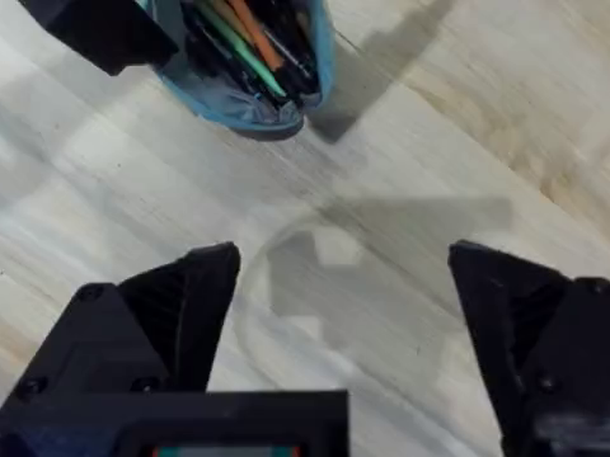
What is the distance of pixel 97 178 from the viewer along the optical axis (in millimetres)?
420

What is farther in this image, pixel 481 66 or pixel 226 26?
pixel 481 66

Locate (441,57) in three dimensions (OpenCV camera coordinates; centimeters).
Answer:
(12.0, -15.0, 39.8)

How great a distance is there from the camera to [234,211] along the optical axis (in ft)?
1.366

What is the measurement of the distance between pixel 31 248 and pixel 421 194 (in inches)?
13.64

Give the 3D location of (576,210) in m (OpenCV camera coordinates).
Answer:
(0.244, -0.017, 0.400)

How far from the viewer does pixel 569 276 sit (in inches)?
15.98

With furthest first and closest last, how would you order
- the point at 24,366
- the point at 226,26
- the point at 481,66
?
the point at 24,366, the point at 481,66, the point at 226,26

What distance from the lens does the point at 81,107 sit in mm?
417

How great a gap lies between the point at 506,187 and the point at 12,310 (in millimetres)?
452

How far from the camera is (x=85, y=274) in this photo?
0.427 meters

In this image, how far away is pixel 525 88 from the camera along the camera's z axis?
15.58 inches

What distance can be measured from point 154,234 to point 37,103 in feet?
0.492

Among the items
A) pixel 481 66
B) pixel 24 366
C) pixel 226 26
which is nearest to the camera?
pixel 226 26

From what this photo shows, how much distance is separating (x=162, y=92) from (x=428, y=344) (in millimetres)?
326

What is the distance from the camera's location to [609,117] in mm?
393

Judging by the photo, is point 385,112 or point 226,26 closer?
point 226,26

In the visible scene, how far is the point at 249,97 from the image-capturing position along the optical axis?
36.4 centimetres

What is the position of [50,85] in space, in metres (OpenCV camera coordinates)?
(-0.218, -0.124, 0.417)

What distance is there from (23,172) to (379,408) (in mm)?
378

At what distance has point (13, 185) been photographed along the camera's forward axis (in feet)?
1.392

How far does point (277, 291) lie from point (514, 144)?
0.248 meters
